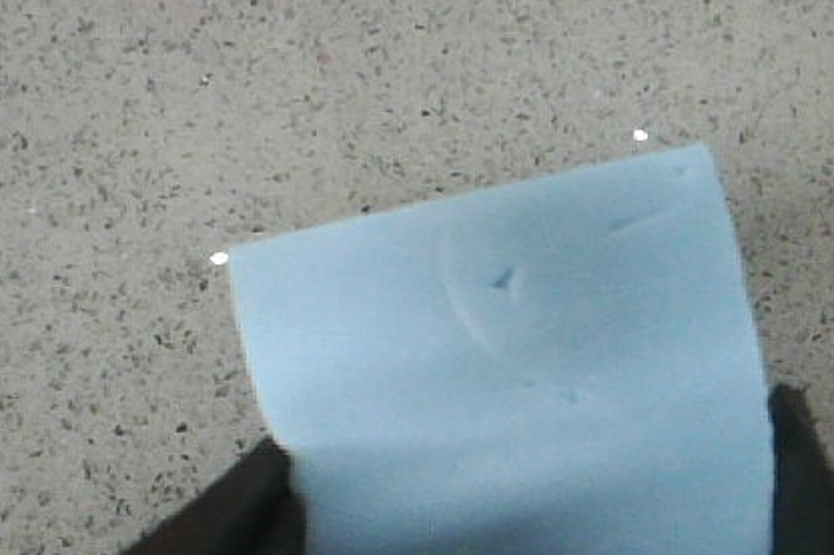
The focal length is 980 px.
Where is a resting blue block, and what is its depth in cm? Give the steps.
Pixel: (508, 379)
Opposite edges: (301, 493), (764, 394)
Apparent size = sqrt((764 - 301)^2 + (493 - 394)^2) = 473 px
Actual size: about 5.2 cm
Depth = focal length * actual size / apparent size = 980 * 5.2 / 473 = 10.8 cm
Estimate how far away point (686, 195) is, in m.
0.114
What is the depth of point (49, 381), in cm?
22.8
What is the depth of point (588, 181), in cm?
11.5
